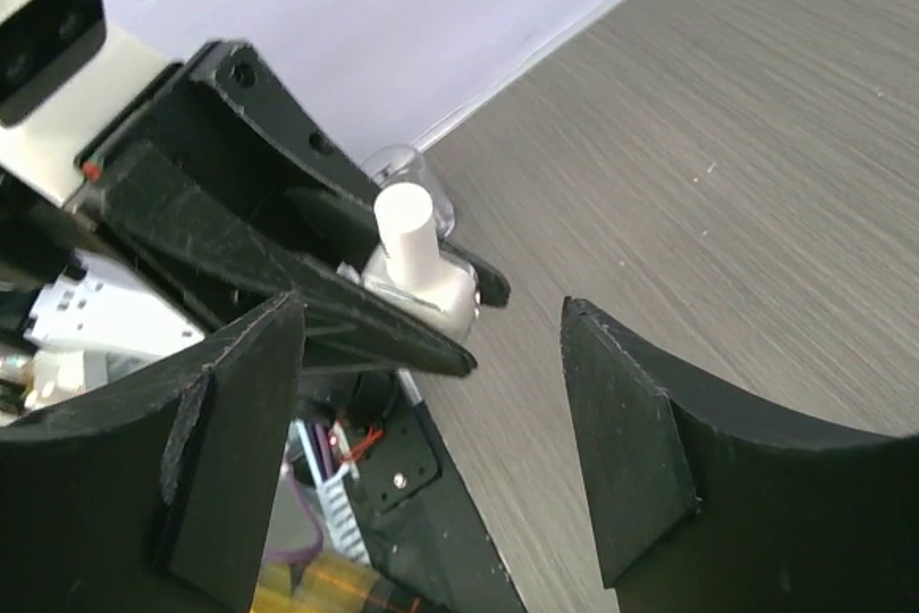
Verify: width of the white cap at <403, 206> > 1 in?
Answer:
No.
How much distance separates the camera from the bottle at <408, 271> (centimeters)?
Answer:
18.1 cm.
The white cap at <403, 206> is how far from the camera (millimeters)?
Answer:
165 mm.
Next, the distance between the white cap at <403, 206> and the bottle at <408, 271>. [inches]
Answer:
0.9 in.
